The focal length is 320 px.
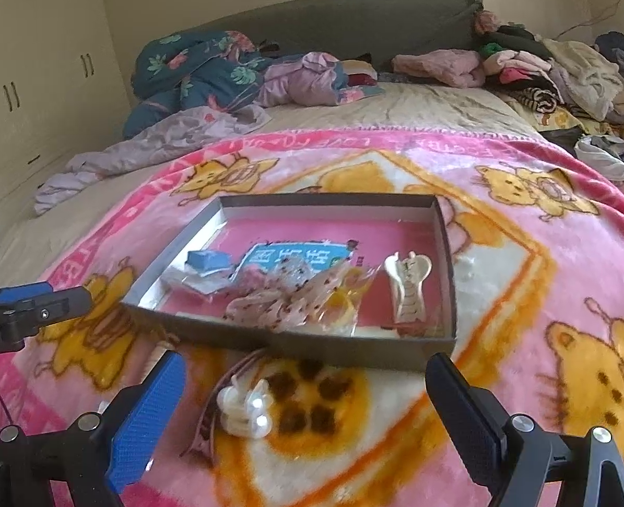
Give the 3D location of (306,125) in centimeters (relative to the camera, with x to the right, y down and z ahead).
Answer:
(-1.6, -39.6, 93.9)

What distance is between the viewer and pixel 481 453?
0.065 metres

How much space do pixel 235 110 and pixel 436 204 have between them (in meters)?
1.115

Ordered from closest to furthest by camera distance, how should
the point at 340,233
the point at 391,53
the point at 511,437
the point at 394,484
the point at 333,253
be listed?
the point at 511,437, the point at 394,484, the point at 333,253, the point at 340,233, the point at 391,53

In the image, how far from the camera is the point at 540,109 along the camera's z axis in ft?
3.611

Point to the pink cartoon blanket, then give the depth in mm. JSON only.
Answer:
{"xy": [569, 250], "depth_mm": 301}

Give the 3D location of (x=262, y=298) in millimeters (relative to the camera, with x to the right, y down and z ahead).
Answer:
(-40, 37, 258)

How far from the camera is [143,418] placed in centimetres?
7.7

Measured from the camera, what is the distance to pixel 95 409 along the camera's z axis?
22.5 centimetres

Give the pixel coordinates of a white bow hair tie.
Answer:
[246,410]

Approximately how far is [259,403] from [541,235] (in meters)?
0.379

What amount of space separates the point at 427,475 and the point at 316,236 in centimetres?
29.3

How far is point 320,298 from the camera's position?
24.9cm

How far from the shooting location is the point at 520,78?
111.8 cm

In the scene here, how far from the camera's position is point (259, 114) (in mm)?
1056

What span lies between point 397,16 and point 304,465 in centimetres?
214.4

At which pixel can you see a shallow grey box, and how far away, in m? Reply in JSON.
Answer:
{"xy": [447, 261], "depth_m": 0.279}

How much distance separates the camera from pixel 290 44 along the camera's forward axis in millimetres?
1773

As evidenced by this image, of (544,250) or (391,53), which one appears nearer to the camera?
(544,250)

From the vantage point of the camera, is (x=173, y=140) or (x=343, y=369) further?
(x=173, y=140)
